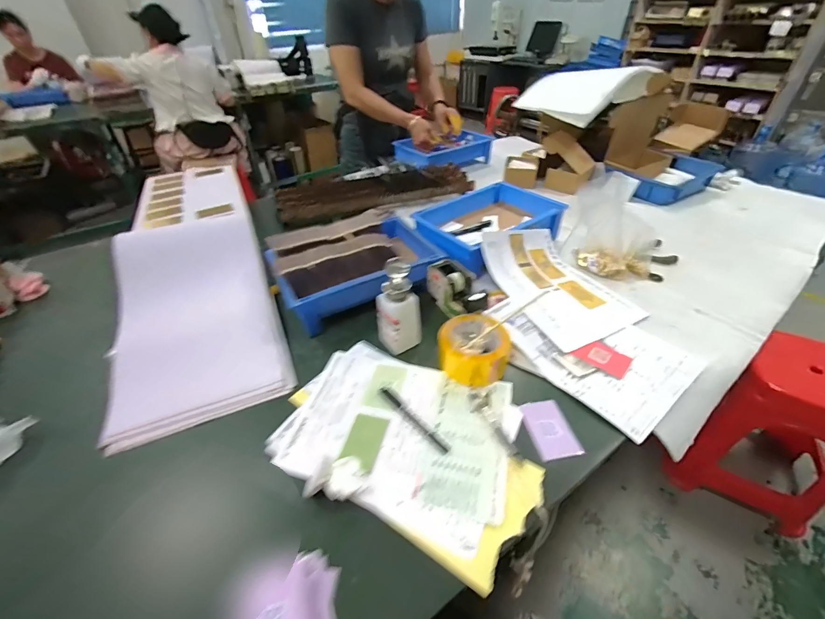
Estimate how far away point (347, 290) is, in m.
0.674
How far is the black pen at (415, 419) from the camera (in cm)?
52.5
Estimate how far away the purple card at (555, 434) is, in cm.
50.3
